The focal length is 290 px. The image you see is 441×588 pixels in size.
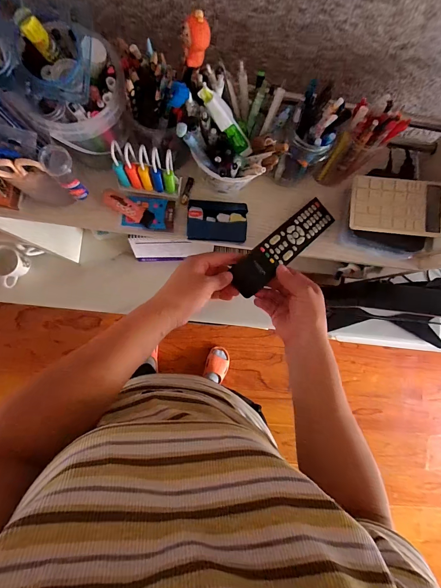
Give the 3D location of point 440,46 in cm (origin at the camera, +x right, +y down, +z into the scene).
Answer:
(27.8, -31.4, 37.1)

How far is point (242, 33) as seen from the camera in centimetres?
37.8

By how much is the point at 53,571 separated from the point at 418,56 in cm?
62.9

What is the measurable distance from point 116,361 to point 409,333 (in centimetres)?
106.9

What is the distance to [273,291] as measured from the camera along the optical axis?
451 mm

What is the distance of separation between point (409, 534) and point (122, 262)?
189.5 cm

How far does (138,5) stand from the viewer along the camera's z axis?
1.186ft

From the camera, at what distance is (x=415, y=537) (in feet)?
4.80

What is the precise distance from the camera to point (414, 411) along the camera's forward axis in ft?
4.94

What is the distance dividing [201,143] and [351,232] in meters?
0.26

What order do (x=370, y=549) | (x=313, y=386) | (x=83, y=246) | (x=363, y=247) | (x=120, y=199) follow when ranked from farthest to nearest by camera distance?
(x=83, y=246), (x=363, y=247), (x=120, y=199), (x=313, y=386), (x=370, y=549)

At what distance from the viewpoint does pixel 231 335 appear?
4.745 ft

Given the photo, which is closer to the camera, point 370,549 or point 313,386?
point 370,549

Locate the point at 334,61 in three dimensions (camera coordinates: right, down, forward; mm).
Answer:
(158, -324, 407)

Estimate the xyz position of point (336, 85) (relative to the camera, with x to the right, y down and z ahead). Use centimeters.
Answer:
(17.5, -31.4, 44.2)

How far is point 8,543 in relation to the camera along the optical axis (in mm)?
160

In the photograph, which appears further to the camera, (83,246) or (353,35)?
(83,246)

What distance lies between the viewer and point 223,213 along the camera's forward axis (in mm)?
454

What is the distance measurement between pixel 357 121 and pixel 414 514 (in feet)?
6.33

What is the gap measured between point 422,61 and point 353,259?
0.920 ft

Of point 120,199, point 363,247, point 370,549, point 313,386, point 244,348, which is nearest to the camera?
point 370,549

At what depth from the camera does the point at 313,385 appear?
365mm

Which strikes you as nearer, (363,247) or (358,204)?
(358,204)
